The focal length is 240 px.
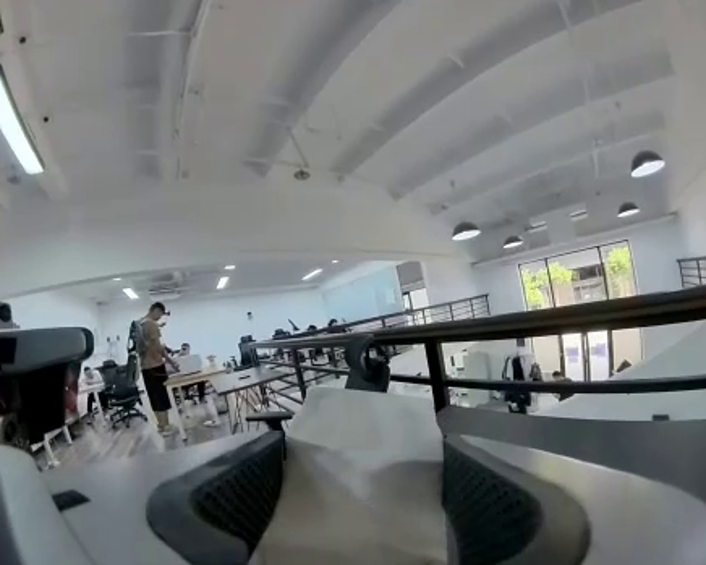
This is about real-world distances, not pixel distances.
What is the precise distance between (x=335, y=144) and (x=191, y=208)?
243.4 centimetres

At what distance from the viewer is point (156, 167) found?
9.019ft

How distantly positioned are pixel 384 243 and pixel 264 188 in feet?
8.460

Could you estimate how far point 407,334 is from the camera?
89.6cm

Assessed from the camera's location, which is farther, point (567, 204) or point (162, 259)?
point (567, 204)

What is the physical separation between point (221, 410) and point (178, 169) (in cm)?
362.9

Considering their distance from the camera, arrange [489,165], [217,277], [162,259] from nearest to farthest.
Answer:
[162,259], [489,165], [217,277]

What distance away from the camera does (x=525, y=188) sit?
508.4 centimetres

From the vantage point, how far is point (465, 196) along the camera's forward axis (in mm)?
5562

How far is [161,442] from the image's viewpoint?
2.118 metres

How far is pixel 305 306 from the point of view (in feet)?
23.489

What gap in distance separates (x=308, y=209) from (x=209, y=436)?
3.786m

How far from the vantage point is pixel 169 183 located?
120.95 inches

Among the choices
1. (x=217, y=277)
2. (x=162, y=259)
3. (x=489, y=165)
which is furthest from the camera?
(x=217, y=277)

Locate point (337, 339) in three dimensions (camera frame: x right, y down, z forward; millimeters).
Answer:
(-87, 313, 1328)

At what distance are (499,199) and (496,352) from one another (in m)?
4.742

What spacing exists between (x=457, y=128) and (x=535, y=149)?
1.749 metres

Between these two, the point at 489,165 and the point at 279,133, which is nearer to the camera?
the point at 279,133

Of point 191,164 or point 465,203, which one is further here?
point 465,203

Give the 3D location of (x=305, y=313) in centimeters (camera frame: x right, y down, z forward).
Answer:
(-141.4, 89.0, 710.0)

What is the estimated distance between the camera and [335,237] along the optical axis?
14.863 ft

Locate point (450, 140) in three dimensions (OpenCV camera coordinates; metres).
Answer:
(1.714, -2.610, 4.002)

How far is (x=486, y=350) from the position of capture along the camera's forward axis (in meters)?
7.135
